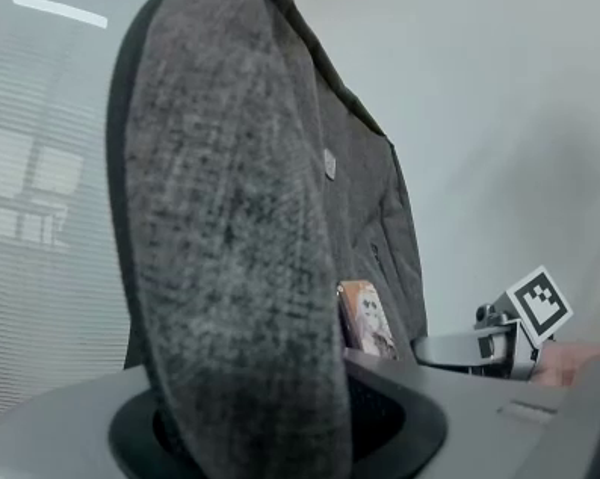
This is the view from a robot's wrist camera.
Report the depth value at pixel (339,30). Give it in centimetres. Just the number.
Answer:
82
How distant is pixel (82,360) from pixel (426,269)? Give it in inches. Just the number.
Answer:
42
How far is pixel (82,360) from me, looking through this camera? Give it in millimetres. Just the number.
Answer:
508
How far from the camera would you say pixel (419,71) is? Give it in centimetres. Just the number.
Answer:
58
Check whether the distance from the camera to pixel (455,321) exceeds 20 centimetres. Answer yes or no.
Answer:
Yes.
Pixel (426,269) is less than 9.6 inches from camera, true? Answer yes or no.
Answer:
No.
